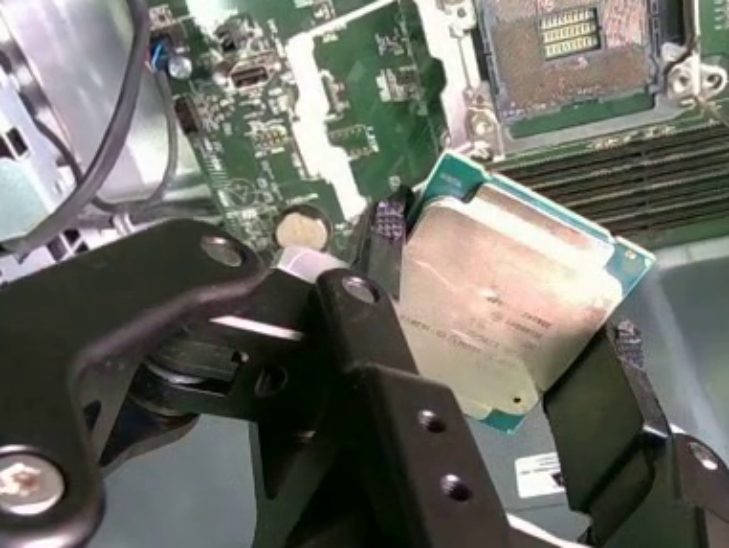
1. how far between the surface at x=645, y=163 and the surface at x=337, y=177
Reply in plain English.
The distance separating the surface at x=645, y=163 and the surface at x=337, y=177 is roughly 11.8 cm.
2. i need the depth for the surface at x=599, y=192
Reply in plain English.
Measured from the camera, the surface at x=599, y=192 is 28.5 cm away.
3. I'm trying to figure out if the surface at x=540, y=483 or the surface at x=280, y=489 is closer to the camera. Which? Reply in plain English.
The surface at x=540, y=483 and the surface at x=280, y=489 differ in depth, and the closer of them is the surface at x=280, y=489.
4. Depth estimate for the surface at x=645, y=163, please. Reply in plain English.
In camera coordinates, the surface at x=645, y=163 has a depth of 27.7 cm.
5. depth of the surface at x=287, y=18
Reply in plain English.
Looking through the camera, the surface at x=287, y=18 is about 26.7 cm away.
